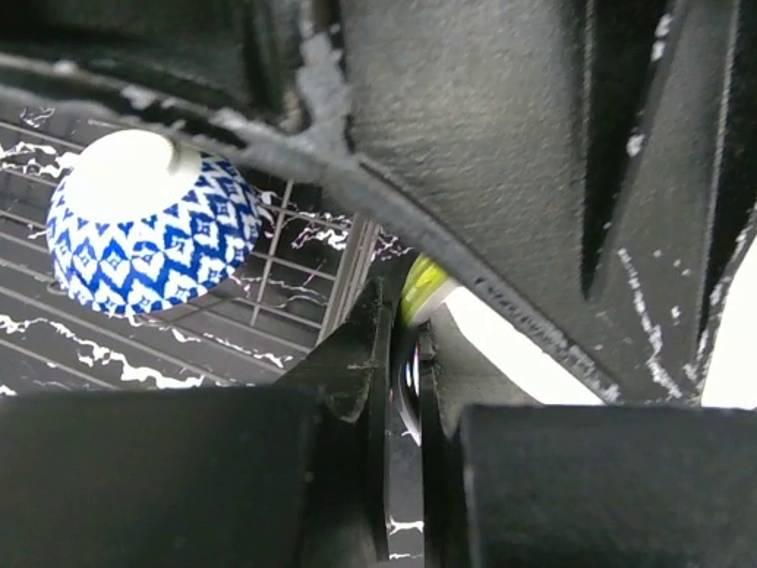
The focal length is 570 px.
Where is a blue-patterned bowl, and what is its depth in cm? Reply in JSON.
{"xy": [154, 220], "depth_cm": 28.2}
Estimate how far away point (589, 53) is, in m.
0.066
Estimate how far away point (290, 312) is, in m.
0.370
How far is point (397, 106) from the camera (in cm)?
6.0
